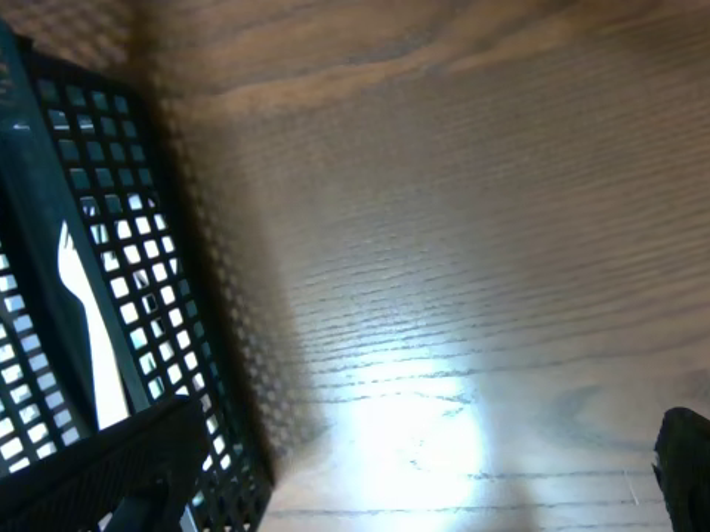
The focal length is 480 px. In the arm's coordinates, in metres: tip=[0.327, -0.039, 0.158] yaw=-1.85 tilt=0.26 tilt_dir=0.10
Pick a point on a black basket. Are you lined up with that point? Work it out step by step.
Black basket: pixel (65, 172)
Where the gripper would land: (460, 269)
Error right in the image: about -0.155 m
Error up in the image: about 0.051 m
Image right, in the arm's axes = (cos(yaw), sin(yaw)) = (cos(-1.85), sin(-1.85)) = (-0.276, -0.961)
Image up, in the arm's axes = (-sin(yaw), cos(yaw)) = (0.961, -0.276)
Move = error right * image right + error up * image up = -0.155 * (-0.276, -0.961) + 0.051 * (0.961, -0.276) = (0.092, 0.135) m
Goal = tip + move = (0.327, -0.039) + (0.092, 0.135) = (0.419, 0.096) m
Length of the move = sqrt(0.092^2 + 0.135^2) = 0.163 m
Lined up (within 0.02 m)? 0.163 >= 0.02, so no
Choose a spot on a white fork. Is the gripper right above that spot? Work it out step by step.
White fork: pixel (108, 389)
Where the gripper would land: (460, 269)
Error right in the image: about -0.215 m
Error up in the image: about -0.080 m
Image right, in the arm's axes = (cos(yaw), sin(yaw)) = (cos(-1.85), sin(-1.85)) = (-0.276, -0.961)
Image up, in the arm's axes = (-sin(yaw), cos(yaw)) = (0.961, -0.276)
Move = error right * image right + error up * image up = -0.215 * (-0.276, -0.961) + (-0.080) * (0.961, -0.276) = (-0.018, 0.229) m
Goal = tip + move = (0.327, -0.039) + (-0.018, 0.229) = (0.309, 0.190) m
Length of the move = sqrt((-0.018)^2 + 0.229^2) = 0.230 m
Lined up (within 0.02 m)? 0.230 >= 0.02, so no
